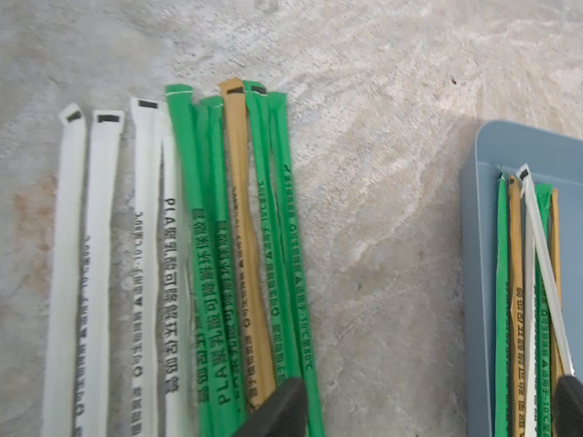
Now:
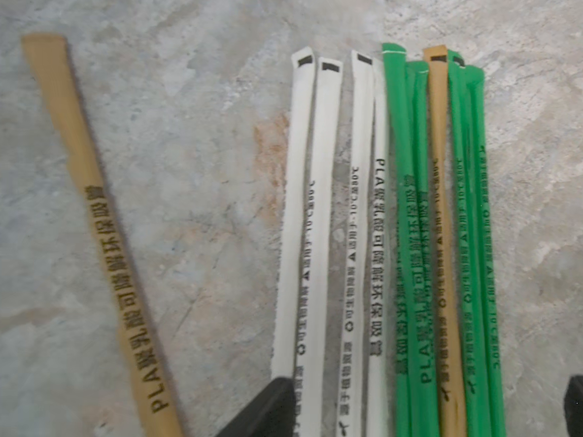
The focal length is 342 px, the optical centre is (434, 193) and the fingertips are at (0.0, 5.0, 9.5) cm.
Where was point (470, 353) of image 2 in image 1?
[279, 363]
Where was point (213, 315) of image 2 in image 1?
out of view
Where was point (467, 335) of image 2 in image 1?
[276, 347]
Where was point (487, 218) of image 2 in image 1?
[294, 231]
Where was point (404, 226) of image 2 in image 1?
[195, 259]
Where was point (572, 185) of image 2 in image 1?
[387, 183]
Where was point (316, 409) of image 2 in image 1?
out of view
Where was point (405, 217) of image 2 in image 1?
[195, 250]
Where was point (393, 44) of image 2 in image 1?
[180, 85]
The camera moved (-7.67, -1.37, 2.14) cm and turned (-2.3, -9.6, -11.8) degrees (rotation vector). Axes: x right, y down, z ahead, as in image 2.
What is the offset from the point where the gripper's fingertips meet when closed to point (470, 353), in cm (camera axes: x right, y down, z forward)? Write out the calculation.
Same point in image 1: (279, 363)
Lens distortion: small
With the camera's turn undone = (279, 363) rotated by (2.3, 9.6, 11.8) degrees = (318, 309)
Shift in x = 318 − 470 = -152 px
Pixels from centre = 318 − 434 = -116 px
Depth = (focal length × move right − pixels from centre × move ahead) ÷ shift = (342 × (-7.67) − (-116) × 2.14) ÷ (-152) = (-2623.14 − (-248.24)) ÷ (-152) = -2374.9 ÷ (-152) = 15.6 cm
Right of the camera ≈ 1.6 cm
Down from the camera ≈ 6.8 cm
Offset = (right, down, depth) − fingertips = (1.6, 6.8, 15.6) − (0.0, 5.0, 9.5) = (1.6, 1.8, 6.1) cm
Would closing now pinch that exact spot? no
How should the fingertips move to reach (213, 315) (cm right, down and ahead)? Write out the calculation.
Same point in image 1: out of view, so can't triangulate
Depth by eye ≈ 14.4 cm
Right of the camera ≈ -9.3 cm
Down from the camera ≈ 4.8 cm
Offset = (right, down, depth) − fingertips = (-9.3, 4.8, 14.4) − (0.0, 5.0, 9.5) = (-9.3, -0.2, 4.9) cm
Would closing now pinch that exact spot? no
